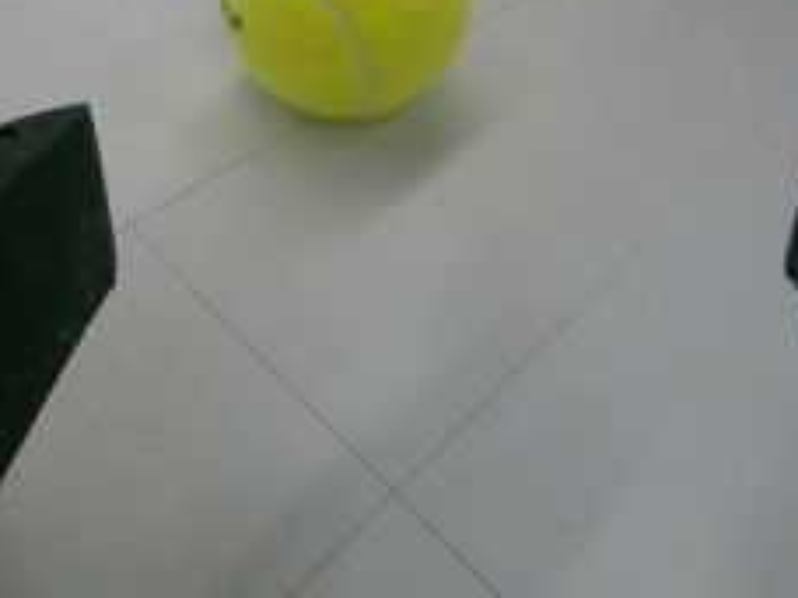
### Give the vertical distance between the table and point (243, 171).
Approximately 0.0 inches

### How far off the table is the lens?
Approximately 5.5 inches

